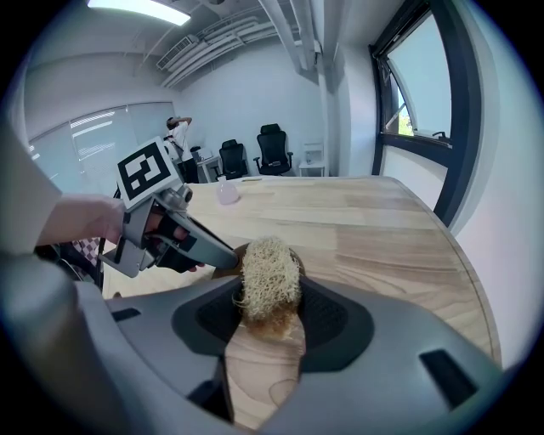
the spot at pixel <348, 210> camera depth ... 302 millimeters.
the spot at pixel <345, 181> camera depth ... 456 millimeters.
the spot at pixel <384, 181> camera depth ... 416 millimeters.
